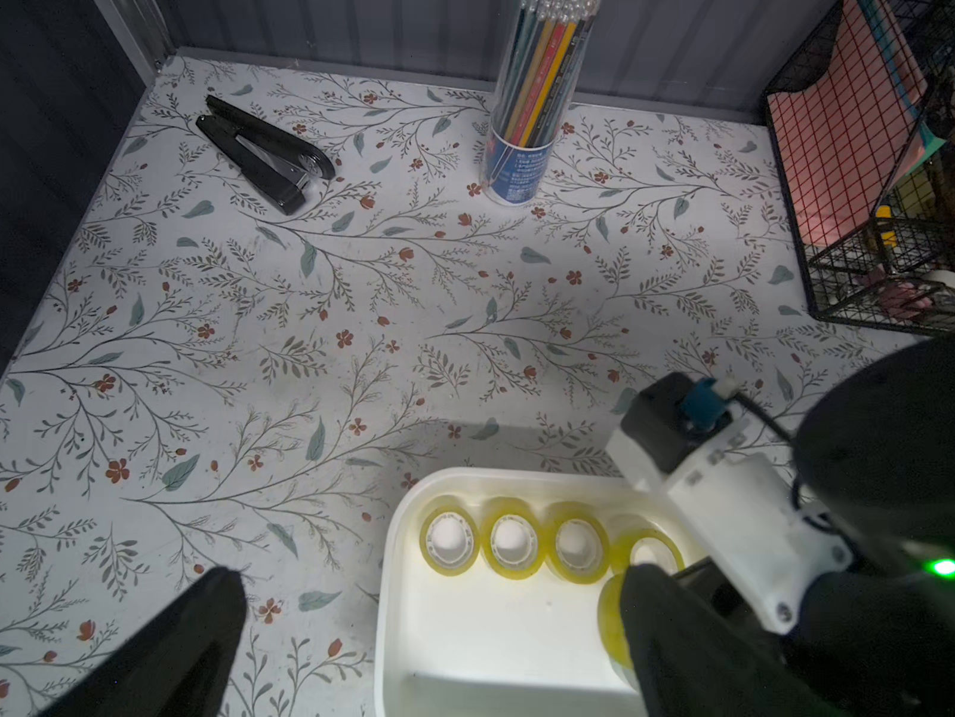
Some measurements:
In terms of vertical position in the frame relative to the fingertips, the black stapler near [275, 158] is further up.
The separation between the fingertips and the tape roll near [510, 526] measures 243 mm.
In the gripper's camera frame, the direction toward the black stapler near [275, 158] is up.
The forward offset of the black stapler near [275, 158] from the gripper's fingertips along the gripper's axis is 400 mm.
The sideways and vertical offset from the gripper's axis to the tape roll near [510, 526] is 65 mm right and 167 mm down.
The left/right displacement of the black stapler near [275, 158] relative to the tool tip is 159 mm left.
